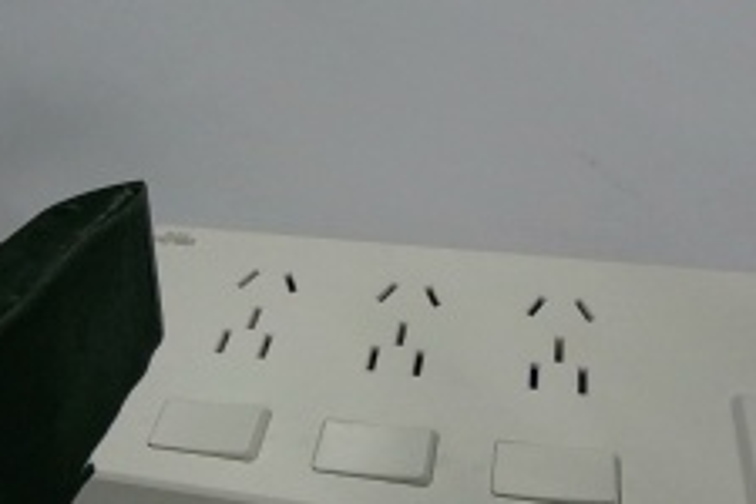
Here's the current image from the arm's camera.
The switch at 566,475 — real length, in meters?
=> 0.029
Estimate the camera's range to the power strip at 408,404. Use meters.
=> 0.189
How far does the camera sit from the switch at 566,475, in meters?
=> 0.171
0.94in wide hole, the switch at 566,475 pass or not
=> Yes
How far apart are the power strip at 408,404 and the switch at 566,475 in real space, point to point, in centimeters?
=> 4.3
